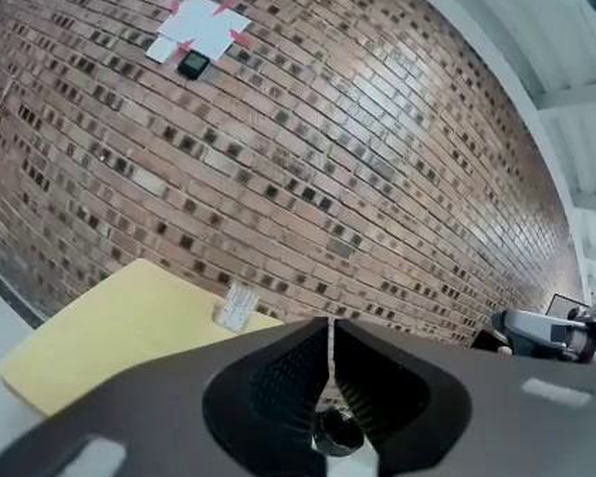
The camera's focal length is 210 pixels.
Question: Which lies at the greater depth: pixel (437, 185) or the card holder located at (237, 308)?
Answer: Pixel (437, 185)

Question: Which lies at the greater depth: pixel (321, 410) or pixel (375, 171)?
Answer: Pixel (321, 410)

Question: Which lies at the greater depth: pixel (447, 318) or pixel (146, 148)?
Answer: Pixel (447, 318)

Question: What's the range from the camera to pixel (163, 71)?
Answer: Around 0.572 m

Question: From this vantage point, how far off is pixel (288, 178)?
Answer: Around 0.740 m

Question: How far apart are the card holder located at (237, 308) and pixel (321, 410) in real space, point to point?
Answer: Around 0.915 m

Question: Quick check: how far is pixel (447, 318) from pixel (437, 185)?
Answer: Around 0.820 m

